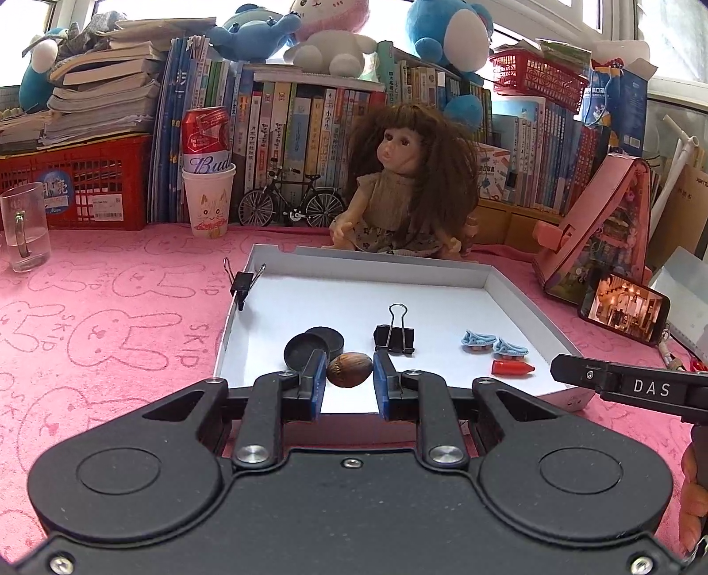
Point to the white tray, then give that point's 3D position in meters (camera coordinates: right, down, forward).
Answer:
[367, 268], at (0.018, -0.013, 0.384)

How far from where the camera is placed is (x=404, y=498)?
0.157ft

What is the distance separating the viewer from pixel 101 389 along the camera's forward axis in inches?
6.90

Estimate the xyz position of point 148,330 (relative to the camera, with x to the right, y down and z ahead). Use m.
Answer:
(-0.176, 0.044, 0.244)

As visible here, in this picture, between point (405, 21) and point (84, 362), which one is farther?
point (405, 21)

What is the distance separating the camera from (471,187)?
0.425m

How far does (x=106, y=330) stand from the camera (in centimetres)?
22.9

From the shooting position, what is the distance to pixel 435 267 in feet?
1.312

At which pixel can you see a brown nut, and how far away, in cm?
[349, 370], 15.0 cm

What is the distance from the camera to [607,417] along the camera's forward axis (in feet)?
0.724

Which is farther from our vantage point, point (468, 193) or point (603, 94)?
point (603, 94)

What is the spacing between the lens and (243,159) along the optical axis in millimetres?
483

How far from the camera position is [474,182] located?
1.406 ft

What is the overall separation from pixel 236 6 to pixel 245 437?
71.9 centimetres

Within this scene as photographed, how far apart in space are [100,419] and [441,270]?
38.4 centimetres

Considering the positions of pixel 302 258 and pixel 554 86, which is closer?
pixel 302 258

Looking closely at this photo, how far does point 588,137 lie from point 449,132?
1.477ft

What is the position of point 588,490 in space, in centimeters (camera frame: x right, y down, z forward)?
(4.4, 3.9, 4.0)

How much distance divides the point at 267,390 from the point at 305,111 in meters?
0.498
